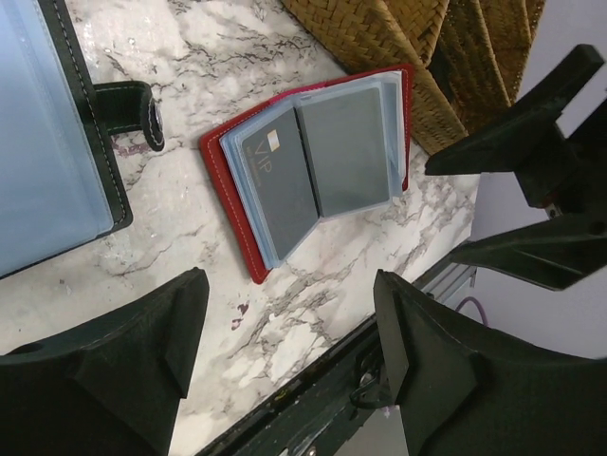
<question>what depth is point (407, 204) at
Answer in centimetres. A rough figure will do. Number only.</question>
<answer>42</answer>
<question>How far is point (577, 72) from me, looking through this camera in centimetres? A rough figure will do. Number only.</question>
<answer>23</answer>
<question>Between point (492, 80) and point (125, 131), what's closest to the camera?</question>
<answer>point (125, 131)</answer>
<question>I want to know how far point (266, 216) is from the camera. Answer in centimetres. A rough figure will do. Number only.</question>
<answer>23</answer>
